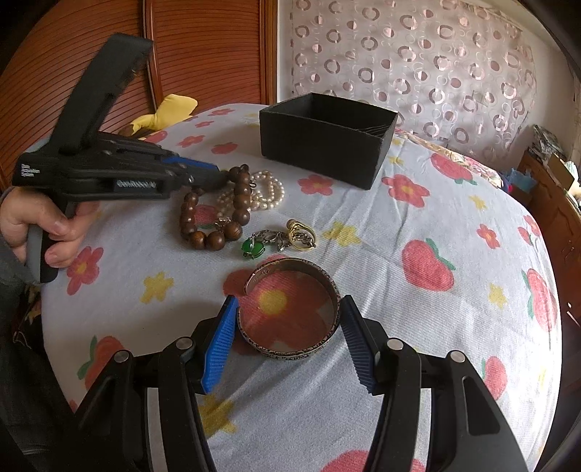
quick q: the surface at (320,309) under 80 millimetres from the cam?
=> No.
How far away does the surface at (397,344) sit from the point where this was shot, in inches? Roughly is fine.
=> Approximately 3 inches.
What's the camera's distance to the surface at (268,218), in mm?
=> Approximately 176 millimetres.
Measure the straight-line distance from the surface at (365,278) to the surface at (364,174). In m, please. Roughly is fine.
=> Approximately 0.10 metres.
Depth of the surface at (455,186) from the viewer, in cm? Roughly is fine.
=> Approximately 22 centimetres.
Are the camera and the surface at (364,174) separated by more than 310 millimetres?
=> No.
